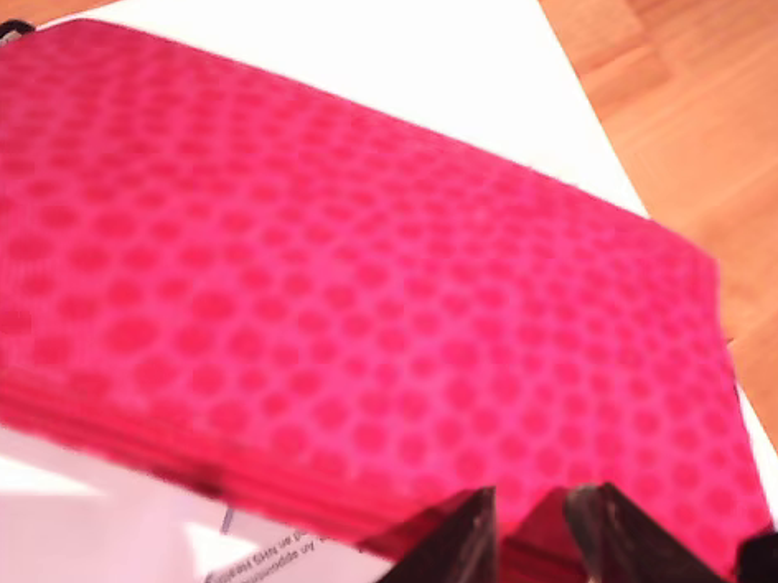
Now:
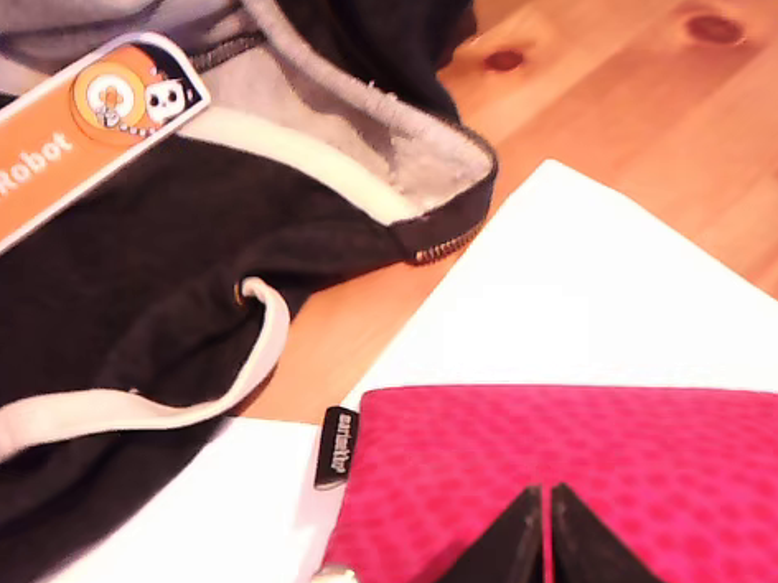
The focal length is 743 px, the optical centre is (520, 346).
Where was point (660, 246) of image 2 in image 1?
[446, 20]
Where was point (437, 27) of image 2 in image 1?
out of view
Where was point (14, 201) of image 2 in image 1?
out of view
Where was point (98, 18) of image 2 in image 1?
out of view
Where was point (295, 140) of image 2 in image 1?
out of view
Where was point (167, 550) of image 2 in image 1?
out of view
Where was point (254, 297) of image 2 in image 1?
out of view
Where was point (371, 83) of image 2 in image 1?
out of view
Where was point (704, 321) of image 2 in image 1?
[474, 122]
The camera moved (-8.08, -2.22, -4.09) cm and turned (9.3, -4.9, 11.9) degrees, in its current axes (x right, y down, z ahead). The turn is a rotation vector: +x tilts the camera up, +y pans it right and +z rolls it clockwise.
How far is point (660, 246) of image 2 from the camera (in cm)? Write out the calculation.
In image 1: (446, 20)
Lens distortion: small
With the camera's turn undone = (446, 20) rotated by (-9.3, 4.9, -11.9) degrees = (462, 171)
Shift in x = 462 − 660 = -198 px
Pixels from centre = 462 − 520 = -58 px
Depth = (focal length × move right − pixels from centre × move ahead) / shift = (743 × (-8.08) − (-58) × (-4.09)) / (-198) = (-6003.44 − 237.22) / (-198) = -6240.66 / (-198) = 31.5 cm
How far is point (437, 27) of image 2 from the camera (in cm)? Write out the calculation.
In image 1: out of view, so can't triangulate
Depth by eye ≈ 28.5 cm
